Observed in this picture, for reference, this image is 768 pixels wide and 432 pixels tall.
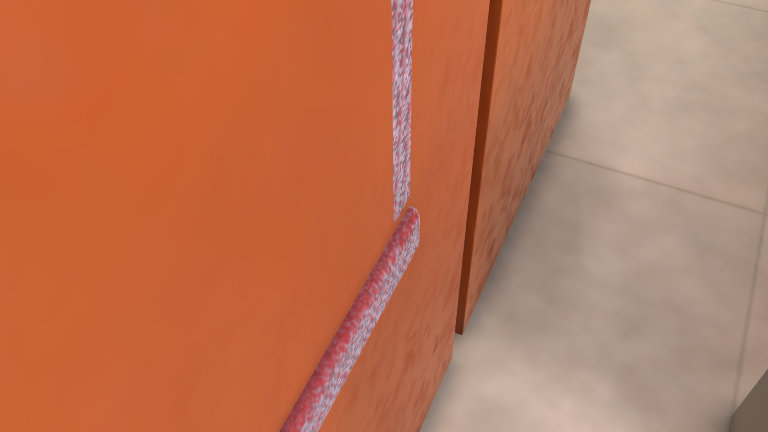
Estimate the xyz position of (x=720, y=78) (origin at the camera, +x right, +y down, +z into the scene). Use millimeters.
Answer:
(656, -268, 1436)

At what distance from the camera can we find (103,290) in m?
0.243

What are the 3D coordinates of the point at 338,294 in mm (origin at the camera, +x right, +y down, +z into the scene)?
(-29, 51, 475)

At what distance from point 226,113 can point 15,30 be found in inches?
4.16

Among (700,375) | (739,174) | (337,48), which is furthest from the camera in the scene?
(739,174)

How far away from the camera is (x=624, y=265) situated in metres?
1.147

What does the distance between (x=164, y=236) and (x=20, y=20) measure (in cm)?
10.4

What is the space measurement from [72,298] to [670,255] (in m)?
1.078

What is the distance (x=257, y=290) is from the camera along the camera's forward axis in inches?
14.04

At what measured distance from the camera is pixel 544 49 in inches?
37.21

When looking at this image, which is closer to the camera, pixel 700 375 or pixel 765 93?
pixel 700 375

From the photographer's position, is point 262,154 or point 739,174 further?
point 739,174

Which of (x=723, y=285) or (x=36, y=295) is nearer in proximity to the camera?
(x=36, y=295)

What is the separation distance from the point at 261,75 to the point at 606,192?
1043 mm

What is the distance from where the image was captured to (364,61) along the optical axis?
1.285ft

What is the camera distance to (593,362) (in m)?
1.038

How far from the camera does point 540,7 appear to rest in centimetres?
82.5

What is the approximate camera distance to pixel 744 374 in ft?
3.352

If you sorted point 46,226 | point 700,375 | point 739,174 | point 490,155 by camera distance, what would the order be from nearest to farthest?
point 46,226 < point 490,155 < point 700,375 < point 739,174

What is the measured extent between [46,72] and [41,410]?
10.9cm

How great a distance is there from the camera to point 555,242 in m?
1.179

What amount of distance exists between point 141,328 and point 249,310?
87mm

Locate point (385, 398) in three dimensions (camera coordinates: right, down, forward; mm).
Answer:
(1, 176, 710)
